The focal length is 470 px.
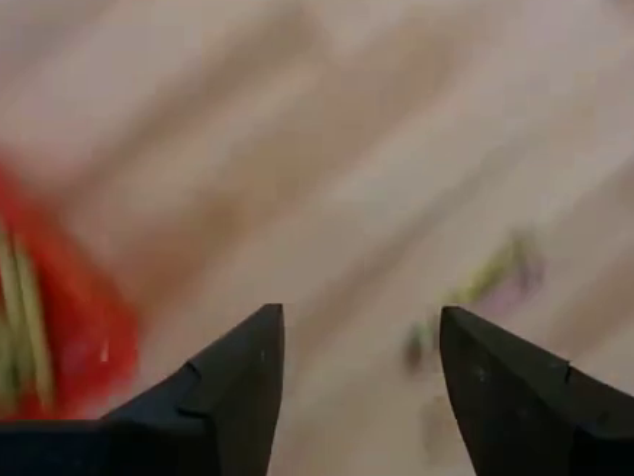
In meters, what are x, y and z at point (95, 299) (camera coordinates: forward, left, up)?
(0.240, 0.113, -0.032)

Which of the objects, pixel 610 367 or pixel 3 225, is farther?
pixel 610 367

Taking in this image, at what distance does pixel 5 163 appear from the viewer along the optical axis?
239mm

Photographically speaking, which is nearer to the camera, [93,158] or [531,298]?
[93,158]

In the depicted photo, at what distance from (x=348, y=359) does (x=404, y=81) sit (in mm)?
152

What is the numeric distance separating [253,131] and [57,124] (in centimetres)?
9.9

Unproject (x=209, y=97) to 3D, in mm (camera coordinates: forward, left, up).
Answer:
(241, 55, 71)

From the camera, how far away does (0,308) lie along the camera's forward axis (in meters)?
0.237

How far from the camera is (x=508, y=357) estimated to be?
78 mm

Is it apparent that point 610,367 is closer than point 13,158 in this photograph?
No

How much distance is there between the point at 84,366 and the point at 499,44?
27.7 cm

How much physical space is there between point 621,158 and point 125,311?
0.282m

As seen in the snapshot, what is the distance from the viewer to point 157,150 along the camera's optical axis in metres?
0.243

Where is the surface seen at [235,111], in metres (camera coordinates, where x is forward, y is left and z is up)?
(0.242, 0.042, 0.065)

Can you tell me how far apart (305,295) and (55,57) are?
0.175 meters

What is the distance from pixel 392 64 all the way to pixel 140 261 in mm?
168

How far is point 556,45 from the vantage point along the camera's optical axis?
0.810ft

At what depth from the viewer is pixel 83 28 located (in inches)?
9.22

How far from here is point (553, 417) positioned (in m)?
0.063

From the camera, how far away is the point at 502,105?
0.249 m

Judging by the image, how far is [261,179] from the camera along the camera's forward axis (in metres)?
0.247
